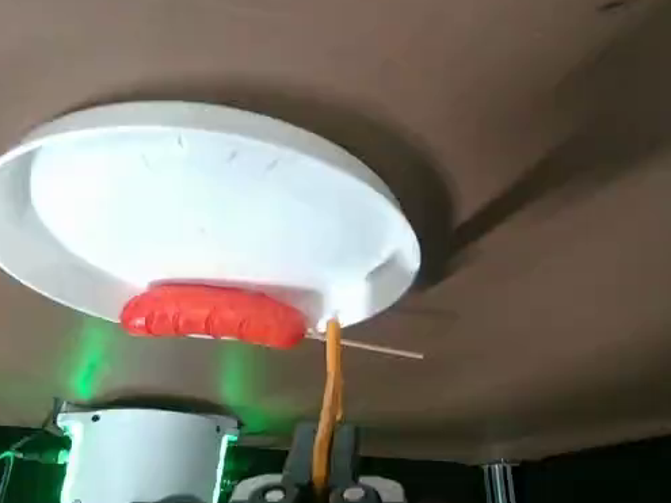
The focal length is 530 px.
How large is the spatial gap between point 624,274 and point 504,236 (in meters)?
0.083

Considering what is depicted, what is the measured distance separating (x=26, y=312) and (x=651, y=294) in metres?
0.373

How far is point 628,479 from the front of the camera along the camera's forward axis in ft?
2.481

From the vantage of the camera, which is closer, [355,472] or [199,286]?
[355,472]

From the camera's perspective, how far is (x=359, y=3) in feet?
0.460

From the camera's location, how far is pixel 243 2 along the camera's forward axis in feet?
0.462

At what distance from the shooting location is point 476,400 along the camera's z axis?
1.679ft

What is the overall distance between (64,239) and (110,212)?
0.122 ft

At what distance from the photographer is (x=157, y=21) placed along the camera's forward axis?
146 mm

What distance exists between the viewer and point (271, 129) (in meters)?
0.157

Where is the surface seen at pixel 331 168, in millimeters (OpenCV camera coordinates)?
(-1, -26, 168)

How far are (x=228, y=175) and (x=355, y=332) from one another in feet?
0.601

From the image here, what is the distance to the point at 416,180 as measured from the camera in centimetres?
20.7

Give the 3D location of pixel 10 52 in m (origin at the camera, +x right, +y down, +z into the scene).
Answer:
(-0.094, -0.058, 0.157)

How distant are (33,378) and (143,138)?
364 millimetres

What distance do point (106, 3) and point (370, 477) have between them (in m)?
0.139

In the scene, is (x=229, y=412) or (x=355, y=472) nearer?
(x=355, y=472)

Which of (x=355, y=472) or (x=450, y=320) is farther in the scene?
(x=450, y=320)

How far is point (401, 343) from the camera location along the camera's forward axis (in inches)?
14.52

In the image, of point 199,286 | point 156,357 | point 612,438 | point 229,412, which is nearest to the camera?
point 199,286

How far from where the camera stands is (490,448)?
76.4cm

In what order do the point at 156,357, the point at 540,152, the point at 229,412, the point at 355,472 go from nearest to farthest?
the point at 355,472 → the point at 540,152 → the point at 156,357 → the point at 229,412

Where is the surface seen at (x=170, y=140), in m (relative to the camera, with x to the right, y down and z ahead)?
(-0.056, -0.038, 0.182)
